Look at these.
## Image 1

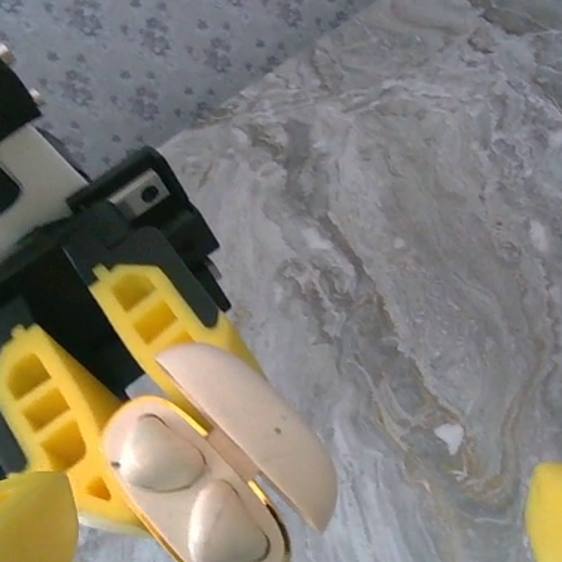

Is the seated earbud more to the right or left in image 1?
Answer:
left
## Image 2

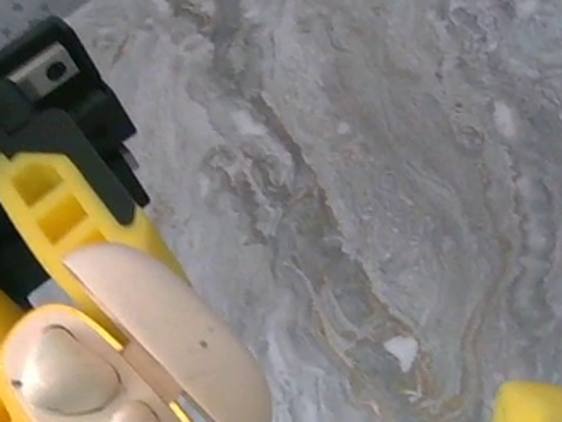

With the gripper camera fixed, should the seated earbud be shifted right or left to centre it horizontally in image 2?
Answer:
right
